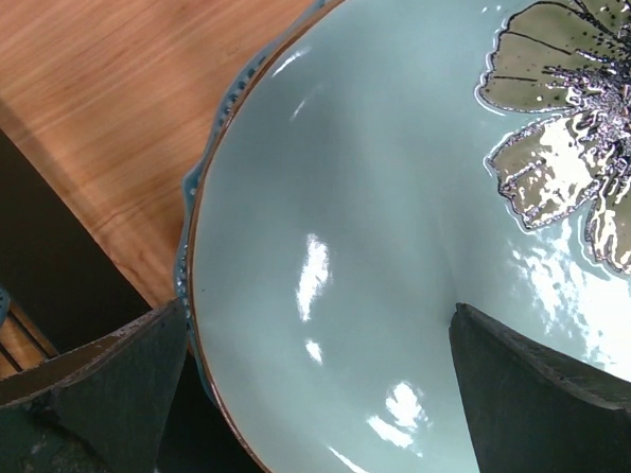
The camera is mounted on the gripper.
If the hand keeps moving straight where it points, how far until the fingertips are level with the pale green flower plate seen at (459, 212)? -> 0.021 m
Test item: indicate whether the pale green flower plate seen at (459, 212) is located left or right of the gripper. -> Right
